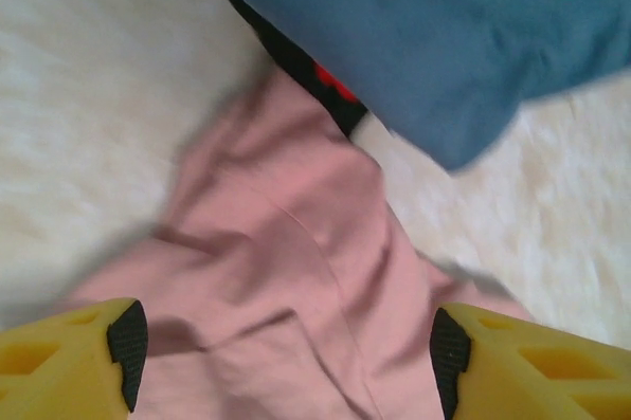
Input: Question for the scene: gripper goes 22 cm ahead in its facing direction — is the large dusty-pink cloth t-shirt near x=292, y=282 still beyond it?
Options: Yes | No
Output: No
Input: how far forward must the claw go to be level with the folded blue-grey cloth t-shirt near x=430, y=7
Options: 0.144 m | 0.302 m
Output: 0.144 m
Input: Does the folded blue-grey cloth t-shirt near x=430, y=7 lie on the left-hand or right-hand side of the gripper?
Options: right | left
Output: right
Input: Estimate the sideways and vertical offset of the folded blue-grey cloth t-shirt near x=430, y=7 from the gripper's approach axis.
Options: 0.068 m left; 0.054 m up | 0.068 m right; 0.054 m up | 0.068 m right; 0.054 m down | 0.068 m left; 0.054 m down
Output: 0.068 m right; 0.054 m up
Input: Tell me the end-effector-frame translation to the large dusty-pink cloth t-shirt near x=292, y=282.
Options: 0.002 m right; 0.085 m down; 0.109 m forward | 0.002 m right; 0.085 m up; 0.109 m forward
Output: 0.002 m right; 0.085 m down; 0.109 m forward
